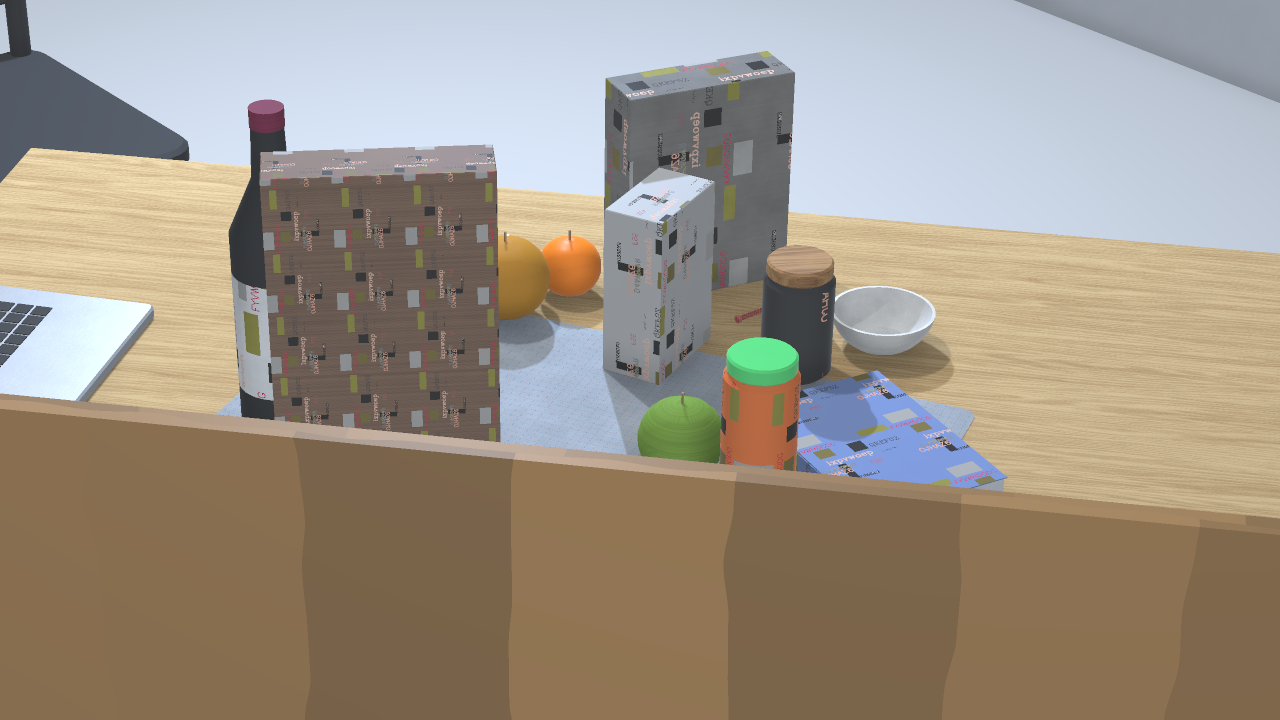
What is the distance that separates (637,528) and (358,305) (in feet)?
1.41

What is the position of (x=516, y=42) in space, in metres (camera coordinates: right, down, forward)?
(-0.227, -0.583, 4.695)

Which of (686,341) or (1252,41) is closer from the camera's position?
(686,341)

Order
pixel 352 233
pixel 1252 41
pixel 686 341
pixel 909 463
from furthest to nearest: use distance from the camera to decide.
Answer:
pixel 1252 41 > pixel 686 341 > pixel 909 463 > pixel 352 233

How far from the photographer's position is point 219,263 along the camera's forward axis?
252.9 cm

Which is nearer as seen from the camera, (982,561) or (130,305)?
(982,561)

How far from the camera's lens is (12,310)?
2.41 metres

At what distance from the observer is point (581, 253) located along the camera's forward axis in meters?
2.45

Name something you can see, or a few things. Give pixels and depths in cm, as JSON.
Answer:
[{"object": "box", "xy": [384, 288], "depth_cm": 206.5}]

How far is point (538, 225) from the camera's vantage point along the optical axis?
2.61 meters

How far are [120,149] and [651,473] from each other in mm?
1643

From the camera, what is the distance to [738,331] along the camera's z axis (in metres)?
2.42

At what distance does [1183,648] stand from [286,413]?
0.78m

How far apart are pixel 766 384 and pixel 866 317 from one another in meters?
0.39

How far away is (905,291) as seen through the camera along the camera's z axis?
95.48 inches

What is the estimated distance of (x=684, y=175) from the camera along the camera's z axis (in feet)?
7.67

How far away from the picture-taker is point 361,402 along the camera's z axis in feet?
6.94

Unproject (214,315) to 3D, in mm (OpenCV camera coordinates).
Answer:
(-406, -42, 2436)
